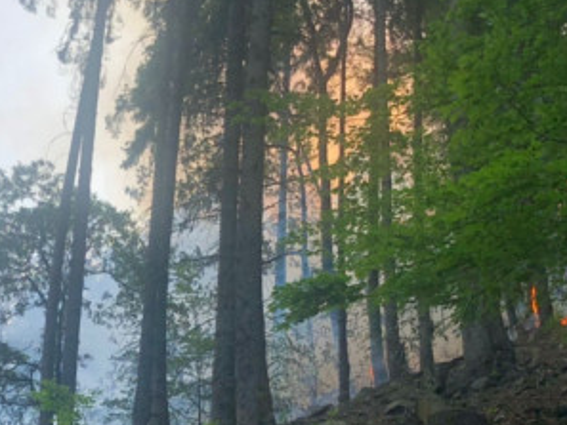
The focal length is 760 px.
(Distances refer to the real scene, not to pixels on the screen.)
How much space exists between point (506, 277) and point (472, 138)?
133cm

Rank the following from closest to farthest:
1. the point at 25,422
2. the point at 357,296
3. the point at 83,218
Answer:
the point at 357,296 → the point at 83,218 → the point at 25,422

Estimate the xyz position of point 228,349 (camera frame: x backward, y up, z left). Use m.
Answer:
(-12.85, -2.33, 0.95)

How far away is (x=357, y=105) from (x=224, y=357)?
5.33 metres

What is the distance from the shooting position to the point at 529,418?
956 cm

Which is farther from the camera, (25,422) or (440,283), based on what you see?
(25,422)

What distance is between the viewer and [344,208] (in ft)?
26.5

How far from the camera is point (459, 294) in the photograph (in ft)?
26.7

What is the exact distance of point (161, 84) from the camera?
16799 millimetres

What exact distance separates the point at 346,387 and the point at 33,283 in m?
9.19

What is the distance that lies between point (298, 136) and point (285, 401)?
17.0 m

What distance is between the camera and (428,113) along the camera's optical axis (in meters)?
10.4

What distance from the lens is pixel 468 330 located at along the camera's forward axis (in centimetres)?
1239

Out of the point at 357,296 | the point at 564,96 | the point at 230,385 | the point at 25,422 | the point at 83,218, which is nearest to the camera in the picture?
the point at 564,96

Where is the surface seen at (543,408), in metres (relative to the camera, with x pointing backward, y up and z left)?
(-9.79, -2.38, -2.99)

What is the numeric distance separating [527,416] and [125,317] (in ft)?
46.2

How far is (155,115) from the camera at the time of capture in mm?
17743

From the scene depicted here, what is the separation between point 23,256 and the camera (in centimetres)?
2012

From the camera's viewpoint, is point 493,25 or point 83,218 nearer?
point 493,25

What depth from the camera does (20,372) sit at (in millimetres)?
18495

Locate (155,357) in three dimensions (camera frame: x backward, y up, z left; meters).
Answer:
(-13.57, -2.64, 2.32)

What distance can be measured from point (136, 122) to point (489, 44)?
12539mm
